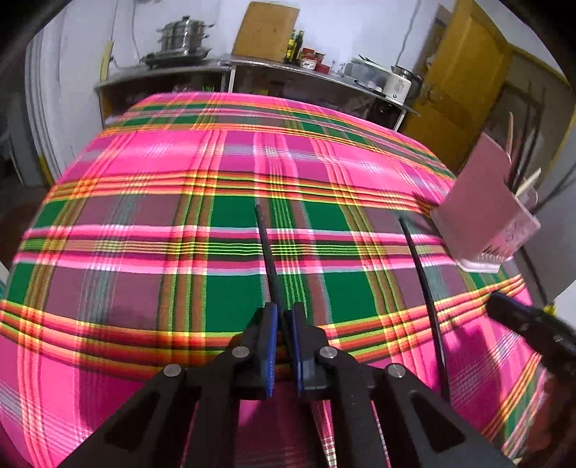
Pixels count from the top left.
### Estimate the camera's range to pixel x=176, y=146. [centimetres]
20.9

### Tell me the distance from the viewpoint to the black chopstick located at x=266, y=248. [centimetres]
15.5

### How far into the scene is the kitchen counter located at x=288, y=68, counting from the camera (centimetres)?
79.5

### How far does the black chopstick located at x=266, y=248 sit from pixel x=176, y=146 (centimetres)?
16.9

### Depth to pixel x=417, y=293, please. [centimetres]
16.2

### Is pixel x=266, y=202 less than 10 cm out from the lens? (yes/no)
no

